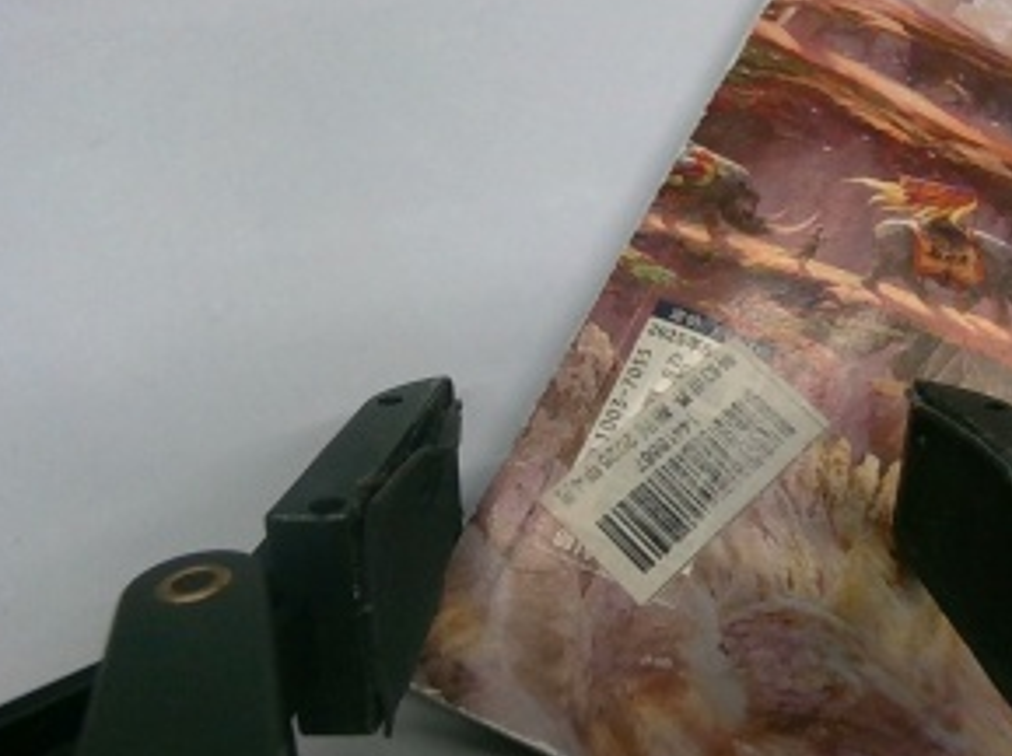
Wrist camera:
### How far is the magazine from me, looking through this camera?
Around 4.9 inches.

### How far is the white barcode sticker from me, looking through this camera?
The depth is 4.3 inches.

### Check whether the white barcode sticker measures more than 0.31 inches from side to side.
Yes.

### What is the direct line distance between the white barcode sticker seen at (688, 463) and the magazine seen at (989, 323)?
Somewhere around 2.3 inches.

